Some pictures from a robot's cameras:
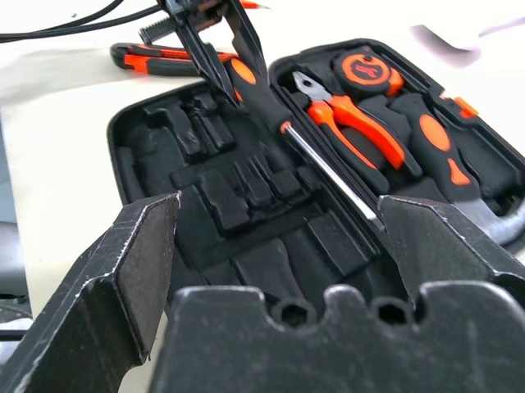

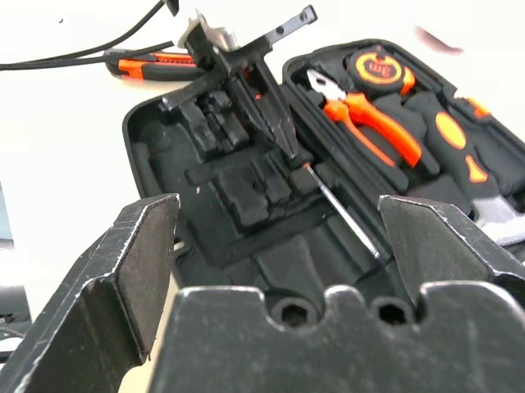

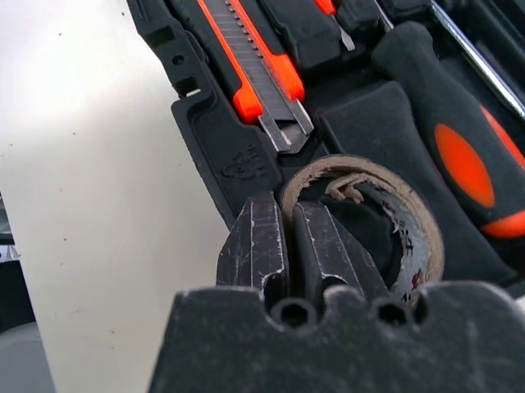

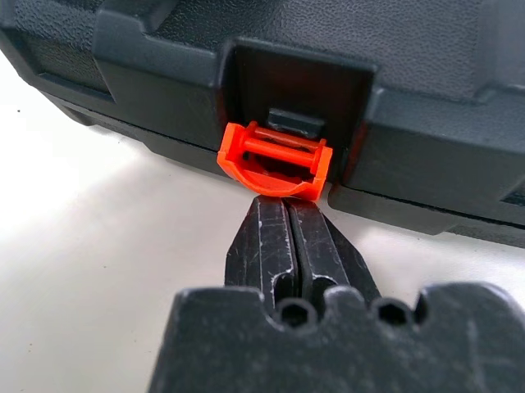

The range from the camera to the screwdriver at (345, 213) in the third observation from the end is 23.1 centimeters.
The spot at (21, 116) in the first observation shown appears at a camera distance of 30.1 centimeters.
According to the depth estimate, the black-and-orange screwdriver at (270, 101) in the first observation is 24.3 centimeters from the camera.
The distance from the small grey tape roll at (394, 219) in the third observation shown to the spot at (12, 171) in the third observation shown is 16.3 centimeters.
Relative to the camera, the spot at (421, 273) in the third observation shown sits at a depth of 9.0 centimeters.
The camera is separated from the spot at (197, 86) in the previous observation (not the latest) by 12.9 centimeters.
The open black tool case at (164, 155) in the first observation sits 27.0 centimeters from the camera.
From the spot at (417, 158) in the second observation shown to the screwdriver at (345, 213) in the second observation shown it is 7.9 centimeters.
